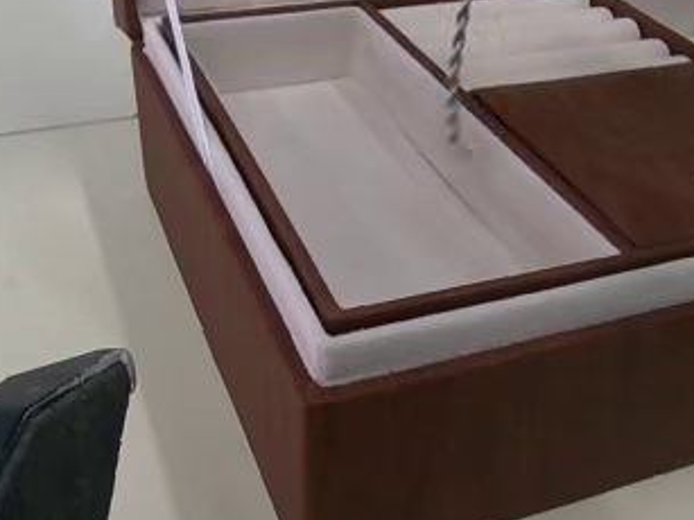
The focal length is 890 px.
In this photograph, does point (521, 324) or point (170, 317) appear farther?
point (170, 317)

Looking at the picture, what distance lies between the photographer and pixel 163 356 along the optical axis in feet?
0.754

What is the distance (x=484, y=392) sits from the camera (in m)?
0.163

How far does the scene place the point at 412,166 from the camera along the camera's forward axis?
263 mm

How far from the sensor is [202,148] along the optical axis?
20.8 cm

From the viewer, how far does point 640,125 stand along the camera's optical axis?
0.711ft

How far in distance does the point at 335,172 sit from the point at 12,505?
206 mm

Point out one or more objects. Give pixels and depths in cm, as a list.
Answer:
- tray [658,145]: 20.7 cm

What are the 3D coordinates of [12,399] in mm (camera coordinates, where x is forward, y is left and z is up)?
(77, 29, -12)

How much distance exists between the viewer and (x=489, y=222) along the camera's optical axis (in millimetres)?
227

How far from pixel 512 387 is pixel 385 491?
0.101 ft

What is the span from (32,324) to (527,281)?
139 millimetres

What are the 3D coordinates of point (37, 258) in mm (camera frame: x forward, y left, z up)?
(264, 91, 0)

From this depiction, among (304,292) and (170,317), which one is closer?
(304,292)

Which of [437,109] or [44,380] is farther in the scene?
[437,109]

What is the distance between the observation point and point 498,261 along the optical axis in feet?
0.751

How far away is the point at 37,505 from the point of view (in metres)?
0.072
